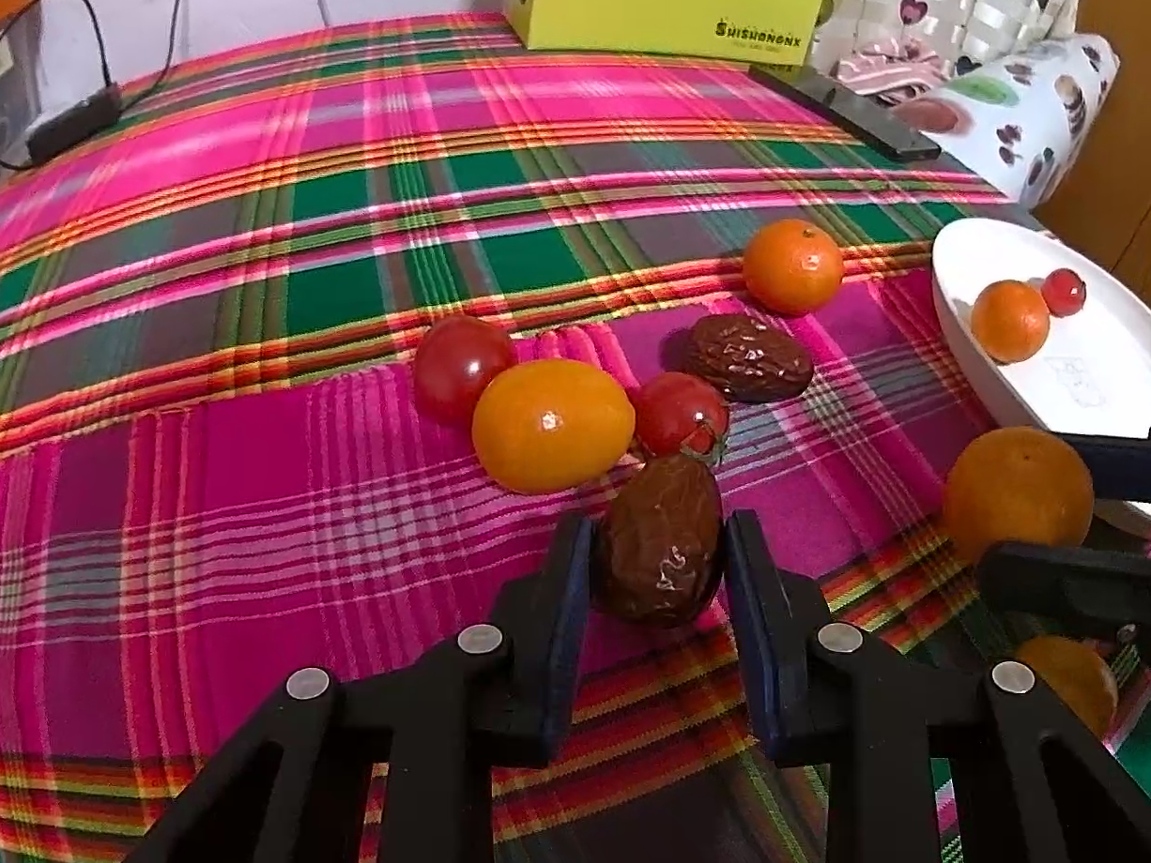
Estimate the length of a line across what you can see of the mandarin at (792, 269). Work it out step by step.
Physical span ≈ 3.7 cm
Endpoints: (750, 239), (833, 298)
Span in pixels = sqrt((833 - 750)^2 + (298 - 239)^2) = 102 px
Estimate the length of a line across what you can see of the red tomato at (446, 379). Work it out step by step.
Physical span ≈ 3.2 cm
Endpoints: (420, 415), (489, 322)
Span in pixels = sqrt((489 - 420)^2 + (415 - 322)^2) = 116 px
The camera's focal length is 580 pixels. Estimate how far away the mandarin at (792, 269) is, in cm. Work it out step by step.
Distance from the camera = focal length * physical span / span in pixels = 580 * 3.7 / 102 = 21.0 cm
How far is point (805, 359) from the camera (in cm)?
17.5
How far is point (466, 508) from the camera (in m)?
0.138
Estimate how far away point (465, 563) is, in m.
0.128
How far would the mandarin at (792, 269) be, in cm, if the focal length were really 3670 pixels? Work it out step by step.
Distance from the camera = focal length * physical span / span in pixels = 3670 * 3.7 / 102 = 133.1 cm
